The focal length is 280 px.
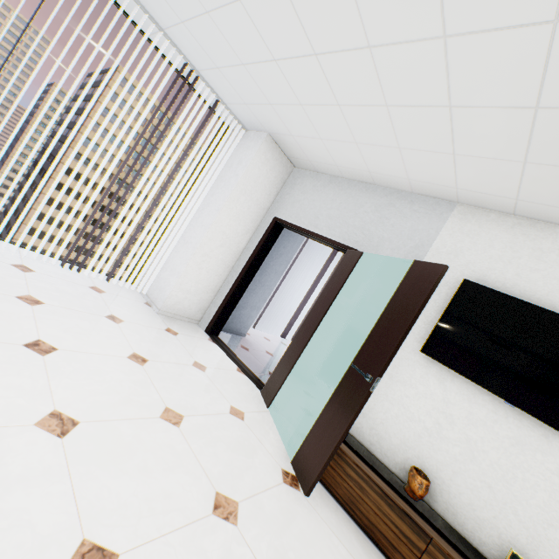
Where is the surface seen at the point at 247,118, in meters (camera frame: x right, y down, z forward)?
(-0.45, -2.25, 3.91)

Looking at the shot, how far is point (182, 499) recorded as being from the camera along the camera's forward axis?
154 cm

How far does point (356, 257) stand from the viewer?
3.20 m

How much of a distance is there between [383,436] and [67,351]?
2.81 m

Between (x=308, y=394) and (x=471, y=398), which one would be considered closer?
(x=471, y=398)

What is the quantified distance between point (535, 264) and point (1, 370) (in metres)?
4.03

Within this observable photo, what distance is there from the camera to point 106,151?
57.7 meters

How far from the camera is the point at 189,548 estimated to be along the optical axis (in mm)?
1323

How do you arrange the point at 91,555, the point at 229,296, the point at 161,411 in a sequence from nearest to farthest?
the point at 91,555 < the point at 161,411 < the point at 229,296

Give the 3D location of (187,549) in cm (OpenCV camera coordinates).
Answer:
(-43, 127, 131)

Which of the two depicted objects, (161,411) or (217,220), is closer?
(161,411)

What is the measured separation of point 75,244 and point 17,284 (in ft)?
236

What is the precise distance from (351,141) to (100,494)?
346cm

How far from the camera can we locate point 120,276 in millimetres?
69812

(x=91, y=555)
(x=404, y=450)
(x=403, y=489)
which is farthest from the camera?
(x=404, y=450)

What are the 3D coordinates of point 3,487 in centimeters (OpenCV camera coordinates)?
(-112, 85, 114)

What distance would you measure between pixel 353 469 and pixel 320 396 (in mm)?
854

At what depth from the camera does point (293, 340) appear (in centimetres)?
341

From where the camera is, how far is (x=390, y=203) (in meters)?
3.41

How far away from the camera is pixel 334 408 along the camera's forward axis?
2.32m

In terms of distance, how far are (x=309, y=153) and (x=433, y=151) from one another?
1747 mm

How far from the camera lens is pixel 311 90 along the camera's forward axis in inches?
105

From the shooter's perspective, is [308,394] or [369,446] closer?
[369,446]
